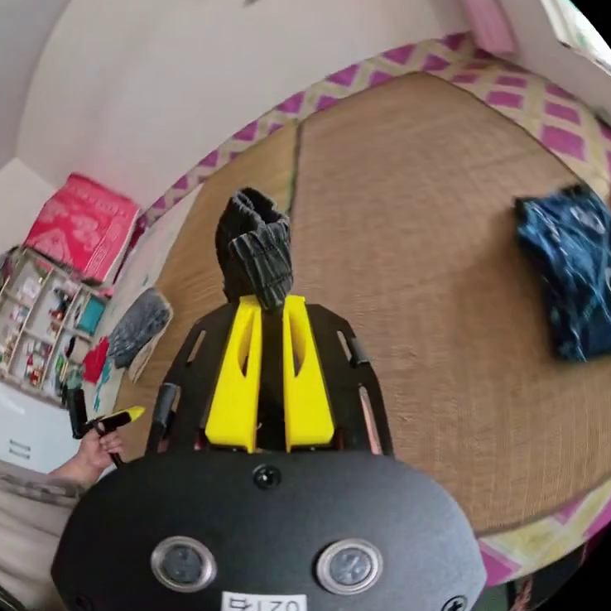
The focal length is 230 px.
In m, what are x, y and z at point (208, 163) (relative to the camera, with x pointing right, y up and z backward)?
(-0.767, 1.164, -1.576)

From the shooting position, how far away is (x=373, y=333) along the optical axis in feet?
1.47

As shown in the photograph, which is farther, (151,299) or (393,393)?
(151,299)

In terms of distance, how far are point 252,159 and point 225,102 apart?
506 millimetres

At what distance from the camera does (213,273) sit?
2.796 feet

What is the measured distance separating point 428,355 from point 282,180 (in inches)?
35.10

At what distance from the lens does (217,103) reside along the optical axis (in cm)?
115.9

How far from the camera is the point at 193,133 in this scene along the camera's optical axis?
133.6 centimetres

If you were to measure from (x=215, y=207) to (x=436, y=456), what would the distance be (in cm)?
141.1

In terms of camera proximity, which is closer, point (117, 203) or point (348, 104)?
point (348, 104)

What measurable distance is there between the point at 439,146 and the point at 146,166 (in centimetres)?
219.5

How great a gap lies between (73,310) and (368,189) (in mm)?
2693

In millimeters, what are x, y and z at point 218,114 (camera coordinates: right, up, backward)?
(-567, 1349, -1229)

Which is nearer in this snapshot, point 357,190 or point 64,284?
point 357,190

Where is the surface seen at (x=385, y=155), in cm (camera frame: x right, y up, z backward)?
(29.1, 50.7, -68.4)

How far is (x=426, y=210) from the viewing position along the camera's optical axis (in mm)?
510

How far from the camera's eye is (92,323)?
1.71 m

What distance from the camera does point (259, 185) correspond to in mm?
1029

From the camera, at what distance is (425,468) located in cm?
28.6

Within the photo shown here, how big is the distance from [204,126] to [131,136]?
2.292ft

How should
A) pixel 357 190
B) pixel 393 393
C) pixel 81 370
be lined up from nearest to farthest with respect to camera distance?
pixel 393 393 → pixel 357 190 → pixel 81 370

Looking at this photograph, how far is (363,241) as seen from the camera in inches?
22.34

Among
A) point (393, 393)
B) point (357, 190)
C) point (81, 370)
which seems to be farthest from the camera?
point (81, 370)
